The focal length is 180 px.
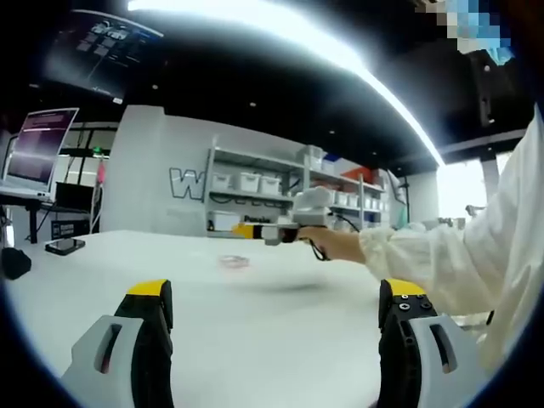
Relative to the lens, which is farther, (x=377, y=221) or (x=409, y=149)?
(x=377, y=221)

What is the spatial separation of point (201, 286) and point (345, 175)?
18.127 feet

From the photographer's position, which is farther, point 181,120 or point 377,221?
point 377,221

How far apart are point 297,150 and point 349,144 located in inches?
56.13

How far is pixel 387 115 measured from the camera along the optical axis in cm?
287.9

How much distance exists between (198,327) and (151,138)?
153.07 inches

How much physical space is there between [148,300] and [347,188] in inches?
209.25

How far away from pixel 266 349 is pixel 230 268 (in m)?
0.339

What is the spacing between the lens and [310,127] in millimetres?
3757

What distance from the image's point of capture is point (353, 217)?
16.066 ft

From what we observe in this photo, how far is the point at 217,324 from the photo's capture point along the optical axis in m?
0.174

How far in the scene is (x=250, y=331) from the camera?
16.9 centimetres

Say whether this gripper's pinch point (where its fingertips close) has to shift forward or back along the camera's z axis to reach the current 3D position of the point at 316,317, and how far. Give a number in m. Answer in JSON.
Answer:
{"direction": "forward", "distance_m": 0.085}

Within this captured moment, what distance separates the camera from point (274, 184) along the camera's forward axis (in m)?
3.092

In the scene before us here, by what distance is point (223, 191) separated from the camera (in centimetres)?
282.6

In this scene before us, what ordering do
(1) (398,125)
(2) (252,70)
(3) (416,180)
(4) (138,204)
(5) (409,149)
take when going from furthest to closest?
1. (3) (416,180)
2. (5) (409,149)
3. (1) (398,125)
4. (4) (138,204)
5. (2) (252,70)

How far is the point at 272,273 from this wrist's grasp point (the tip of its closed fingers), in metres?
0.346

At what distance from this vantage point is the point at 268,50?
184.2cm

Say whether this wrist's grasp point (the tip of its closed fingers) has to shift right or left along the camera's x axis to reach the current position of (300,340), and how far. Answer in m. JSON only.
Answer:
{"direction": "right", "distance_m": 0.030}

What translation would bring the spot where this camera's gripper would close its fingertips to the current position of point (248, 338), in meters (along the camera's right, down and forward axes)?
(-0.027, 0.096, 0.029)

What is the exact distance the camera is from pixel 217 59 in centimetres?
193.3

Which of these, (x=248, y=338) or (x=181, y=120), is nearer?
(x=248, y=338)

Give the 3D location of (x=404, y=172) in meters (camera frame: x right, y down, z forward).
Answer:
(4.551, -1.095, 5.111)

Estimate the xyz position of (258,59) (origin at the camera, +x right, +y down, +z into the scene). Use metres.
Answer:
(-0.252, -2.129, 2.016)

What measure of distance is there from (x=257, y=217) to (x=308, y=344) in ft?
12.261

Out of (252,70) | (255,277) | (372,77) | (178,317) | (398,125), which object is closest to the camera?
(178,317)

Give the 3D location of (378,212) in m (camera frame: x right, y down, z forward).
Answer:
(3.241, 0.286, 4.996)
